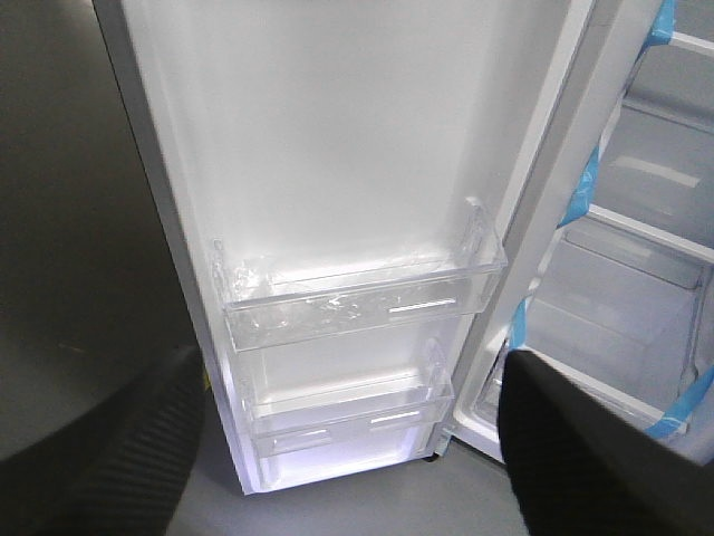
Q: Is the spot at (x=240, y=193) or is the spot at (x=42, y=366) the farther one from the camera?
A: Out of the spot at (x=240, y=193) and the spot at (x=42, y=366), the one further from the camera is the spot at (x=42, y=366).
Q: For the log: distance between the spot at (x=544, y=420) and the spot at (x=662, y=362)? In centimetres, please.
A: Going straight from the spot at (x=544, y=420) to the spot at (x=662, y=362) covers 110.4 centimetres.
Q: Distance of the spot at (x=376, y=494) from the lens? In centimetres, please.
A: The picture puts the spot at (x=376, y=494) at a depth of 109.3 centimetres.
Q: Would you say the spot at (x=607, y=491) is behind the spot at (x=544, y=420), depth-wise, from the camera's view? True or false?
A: false
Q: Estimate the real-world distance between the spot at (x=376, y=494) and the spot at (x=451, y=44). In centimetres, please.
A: In the real scene, the spot at (x=376, y=494) and the spot at (x=451, y=44) are separated by 91.3 centimetres, point to point.
